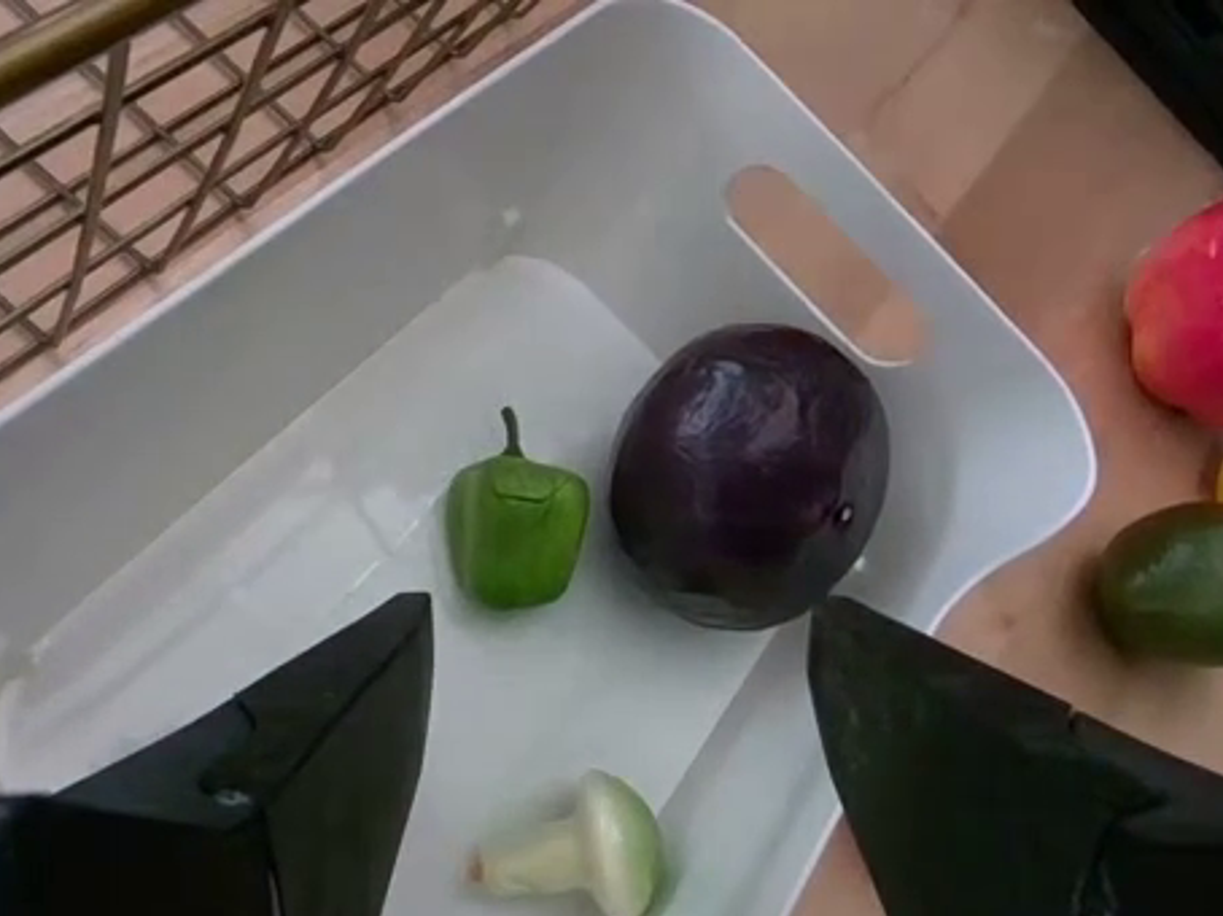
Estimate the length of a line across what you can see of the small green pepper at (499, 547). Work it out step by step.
Real size ≈ 3.5 cm
Edge pixels: (466, 596), (556, 466)
Size in the image = sqrt((556 - 466)^2 + (596 - 466)^2) = 158 px
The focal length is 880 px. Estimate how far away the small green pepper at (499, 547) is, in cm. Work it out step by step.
Depth = focal length * real size / size in the image = 880 * 3.5 / 158 = 19.5 cm
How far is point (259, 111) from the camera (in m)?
0.223
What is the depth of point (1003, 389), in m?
0.186
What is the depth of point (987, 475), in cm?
19.4
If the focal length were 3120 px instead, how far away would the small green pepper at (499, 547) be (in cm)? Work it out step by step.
Depth = focal length * real size / size in the image = 3120 * 3.5 / 158 = 69.1 cm
